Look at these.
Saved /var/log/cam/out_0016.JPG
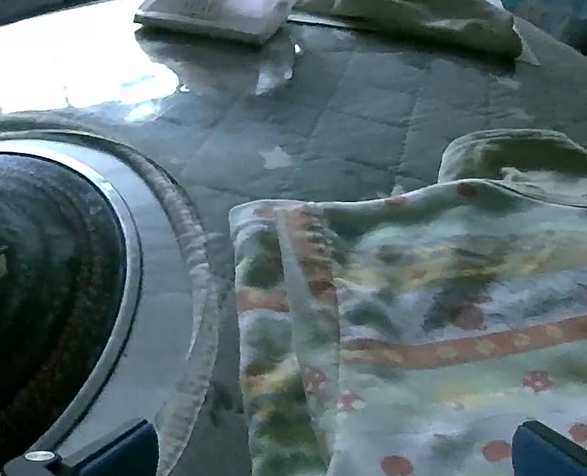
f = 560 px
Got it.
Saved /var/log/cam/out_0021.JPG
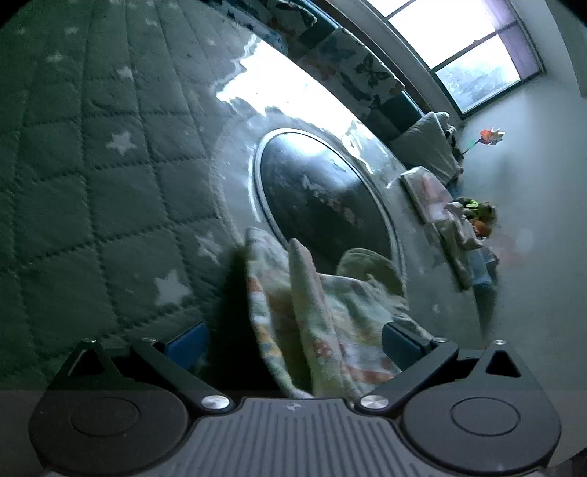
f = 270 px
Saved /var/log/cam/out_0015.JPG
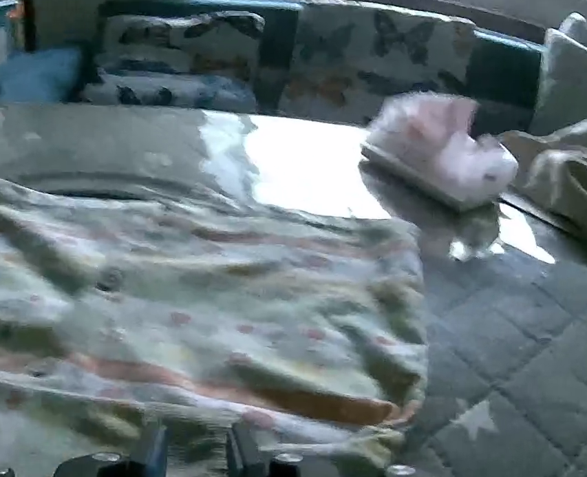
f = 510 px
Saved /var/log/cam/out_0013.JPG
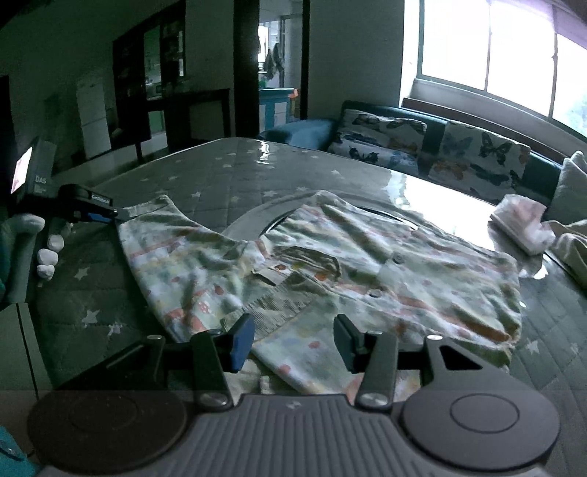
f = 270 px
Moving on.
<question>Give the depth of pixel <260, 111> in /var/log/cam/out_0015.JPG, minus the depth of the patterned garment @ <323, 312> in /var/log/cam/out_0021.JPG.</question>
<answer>160.0 centimeters</answer>
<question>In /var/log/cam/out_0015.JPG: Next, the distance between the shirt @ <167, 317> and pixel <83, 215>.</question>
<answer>13.4 centimeters</answer>
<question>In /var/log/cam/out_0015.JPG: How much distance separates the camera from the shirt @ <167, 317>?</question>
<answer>24.8 centimeters</answer>
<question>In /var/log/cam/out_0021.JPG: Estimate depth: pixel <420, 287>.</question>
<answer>40.9 centimeters</answer>
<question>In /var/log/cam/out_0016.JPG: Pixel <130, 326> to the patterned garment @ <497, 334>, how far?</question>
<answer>14.7 centimeters</answer>
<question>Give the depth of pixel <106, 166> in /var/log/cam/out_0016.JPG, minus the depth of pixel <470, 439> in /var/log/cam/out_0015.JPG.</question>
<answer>10.0 centimeters</answer>
